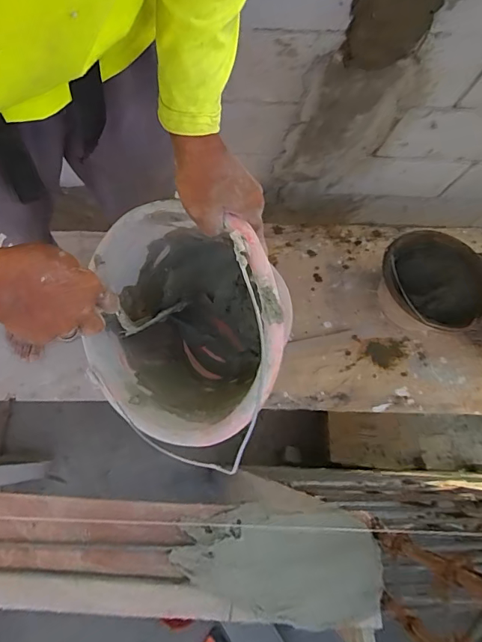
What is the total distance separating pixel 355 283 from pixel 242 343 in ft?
2.431

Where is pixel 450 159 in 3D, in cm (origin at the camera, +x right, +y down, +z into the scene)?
(59.1, -47.9, 130.1)

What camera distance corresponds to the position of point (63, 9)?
204 millimetres

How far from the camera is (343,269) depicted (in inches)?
49.23

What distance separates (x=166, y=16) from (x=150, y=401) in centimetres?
38.0

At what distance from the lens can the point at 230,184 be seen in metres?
0.379

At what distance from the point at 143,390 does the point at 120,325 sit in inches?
3.07

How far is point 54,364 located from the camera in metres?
1.053

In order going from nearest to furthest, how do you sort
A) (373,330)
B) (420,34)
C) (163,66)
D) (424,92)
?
(163,66) → (420,34) → (424,92) → (373,330)

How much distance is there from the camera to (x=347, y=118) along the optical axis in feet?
3.530

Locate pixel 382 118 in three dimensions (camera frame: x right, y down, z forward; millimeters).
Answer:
(351, -519, 1098)

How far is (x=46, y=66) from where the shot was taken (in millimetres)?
247

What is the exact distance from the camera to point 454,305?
1153 millimetres

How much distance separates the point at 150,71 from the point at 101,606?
1.942 feet

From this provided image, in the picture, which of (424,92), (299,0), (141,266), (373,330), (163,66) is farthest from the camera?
(373,330)

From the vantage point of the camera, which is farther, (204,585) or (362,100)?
(362,100)

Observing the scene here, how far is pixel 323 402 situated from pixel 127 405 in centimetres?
73.4

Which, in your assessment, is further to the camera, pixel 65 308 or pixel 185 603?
pixel 185 603

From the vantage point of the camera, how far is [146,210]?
454 mm

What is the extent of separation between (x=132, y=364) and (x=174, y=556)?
0.216m

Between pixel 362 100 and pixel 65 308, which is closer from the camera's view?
pixel 65 308

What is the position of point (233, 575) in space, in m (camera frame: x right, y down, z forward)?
(-0.016, 0.270, 0.559)

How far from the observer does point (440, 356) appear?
3.909 ft
